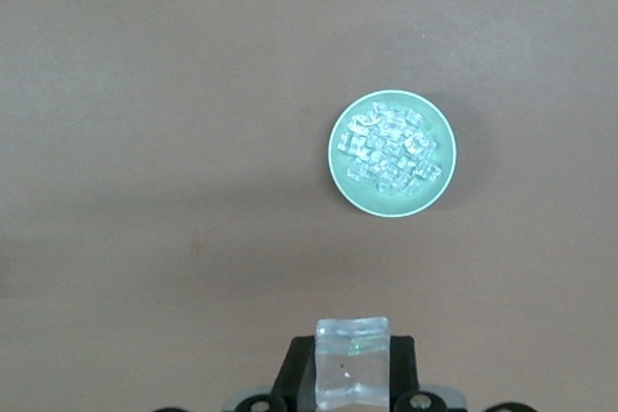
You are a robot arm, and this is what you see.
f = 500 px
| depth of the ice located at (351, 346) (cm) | 14.4 |
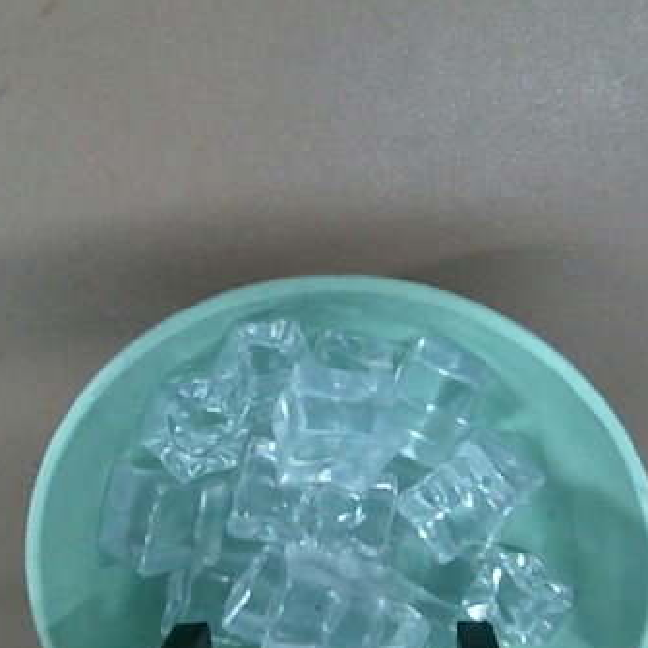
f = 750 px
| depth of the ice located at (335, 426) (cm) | 17.5 |
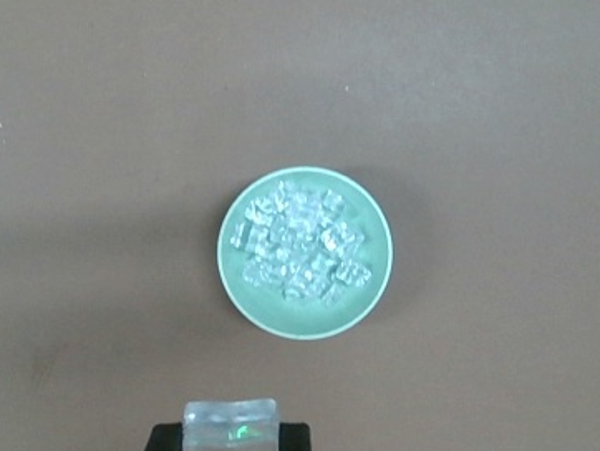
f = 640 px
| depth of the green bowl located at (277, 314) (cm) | 52.3 |
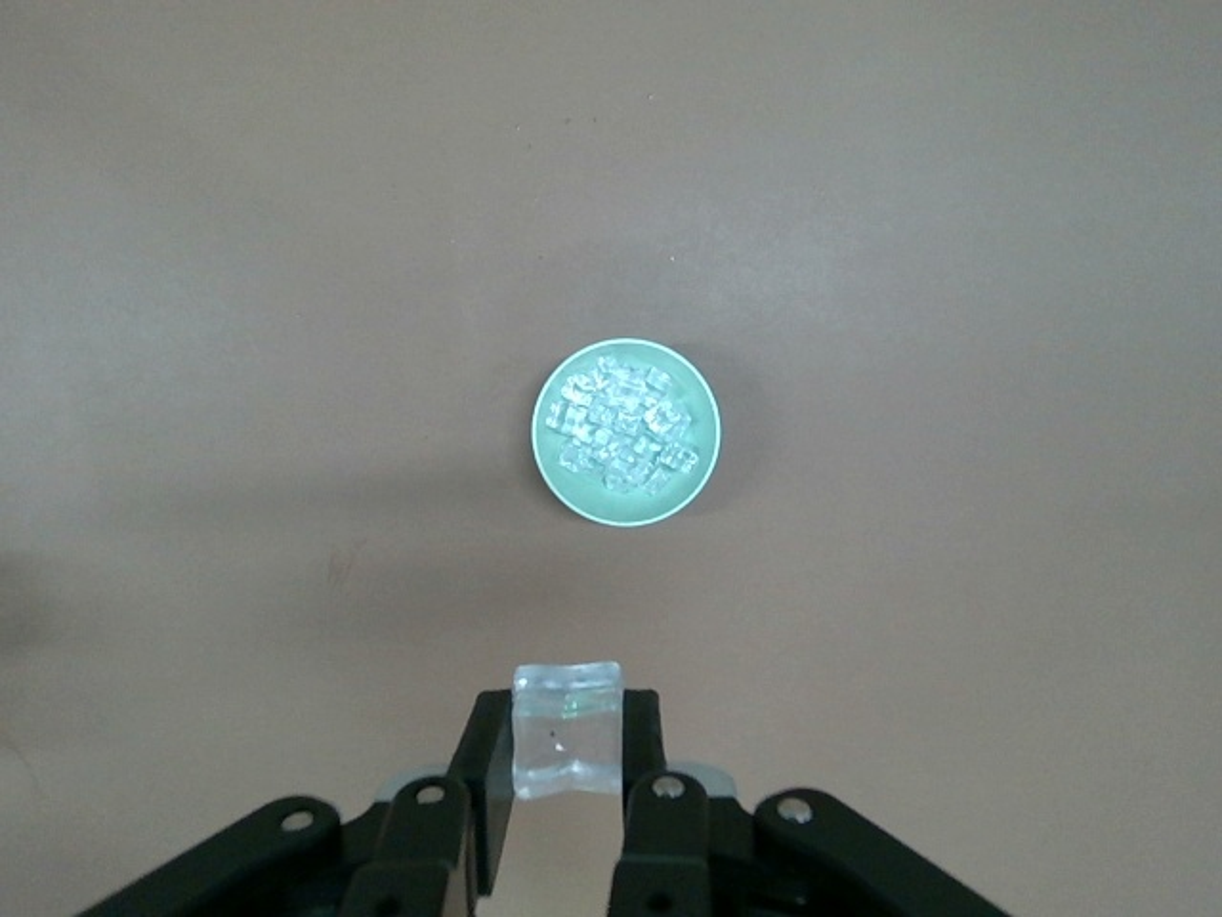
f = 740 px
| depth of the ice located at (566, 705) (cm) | 14.4 |
